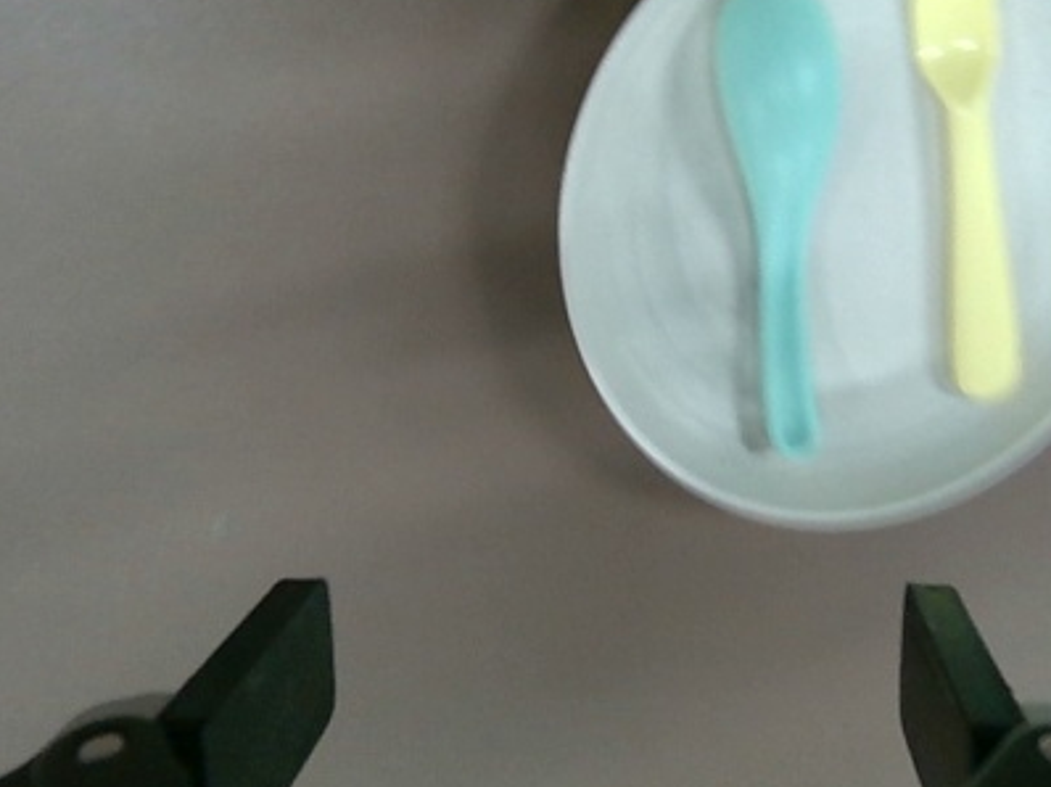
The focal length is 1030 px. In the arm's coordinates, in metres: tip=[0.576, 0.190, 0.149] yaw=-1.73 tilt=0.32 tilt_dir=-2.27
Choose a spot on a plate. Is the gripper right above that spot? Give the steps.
Plate: pixel (658, 249)
Spot straight below the gripper: (511, 363)
Offset right in the picture ≈ 0.045 m
Offset up in the picture ≈ 0.030 m
Picture right, in the arm's axes = (cos(yaw), sin(yaw)) = (cos(-1.73), sin(-1.73)) = (-0.159, -0.987)
Picture up, in the arm's axes = (-sin(yaw), cos(yaw)) = (0.987, -0.159)
Move = offset right × picture right + offset up × picture up = 0.045 × (-0.159, -0.987) + 0.030 × (0.987, -0.159) = (0.022, -0.049) m
Target = tip + move = (0.576, 0.190) + (0.022, -0.049) = (0.598, 0.141) m
Distance to move = √(0.022² + (-0.049)²) = 0.054 m
Lined up (within 0.02 m)? 0.054 ≥ 0.02, so no
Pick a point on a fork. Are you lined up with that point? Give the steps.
Fork: pixel (957, 33)
Spot straight below the gripper: (511, 363)
Offset right in the picture ≈ 0.137 m
Offset up in the picture ≈ 0.092 m
Picture right, in the arm's axes = (cos(yaw), sin(yaw)) = (cos(-1.73), sin(-1.73)) = (-0.159, -0.987)
Picture up, in the arm's axes = (-sin(yaw), cos(yaw)) = (0.987, -0.159)
Move = offset right × picture right + offset up × picture up = 0.137 × (-0.159, -0.987) + 0.092 × (0.987, -0.159) = (0.069, -0.150) m
Target = tip + move = (0.576, 0.190) + (0.069, -0.150) = (0.645, 0.040) m
Distance to move = √(0.069² + (-0.150)²) = 0.165 m
Lined up (within 0.02 m)? 0.165 ≥ 0.02, so no
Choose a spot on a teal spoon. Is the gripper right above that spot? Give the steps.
Teal spoon: pixel (775, 43)
Spot straight below the gripper: (511, 363)
Offset right in the picture ≈ 0.076 m
Offset up in the picture ≈ 0.090 m
Picture right, in the arm's axes = (cos(yaw), sin(yaw)) = (cos(-1.73), sin(-1.73)) = (-0.159, -0.987)
Picture up, in the arm's axes = (-sin(yaw), cos(yaw)) = (0.987, -0.159)
Move = offset right × picture right + offset up × picture up = 0.076 × (-0.159, -0.987) + 0.090 × (0.987, -0.159) = (0.077, -0.089) m
Target = tip + move = (0.576, 0.190) + (0.077, -0.089) = (0.653, 0.101) m
Distance to move = √(0.077² + (-0.089)²) = 0.118 m
Lined up (within 0.02 m)? 0.118 ≥ 0.02, so no
